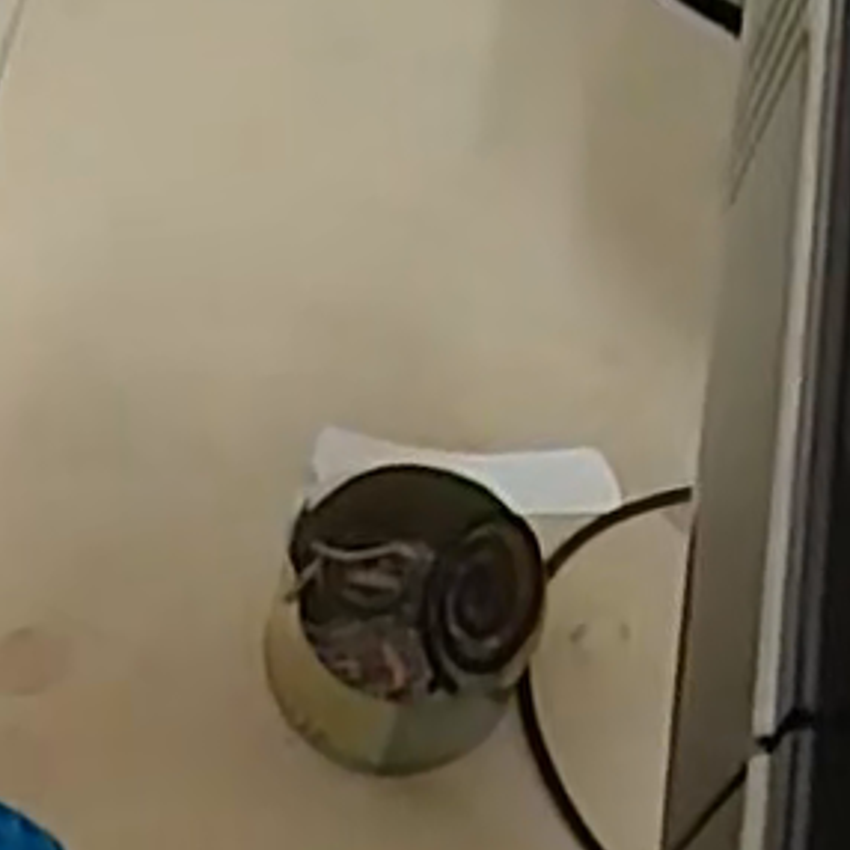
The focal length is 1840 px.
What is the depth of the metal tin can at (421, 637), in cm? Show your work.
Edges: (403, 464), (403, 775)
Actual size: about 15.6 cm
Apparent size = 775 - 464 = 311 px
Distance = focal length * actual size / apparent size = 1840 * 15.6 / 311 = 92.3 cm
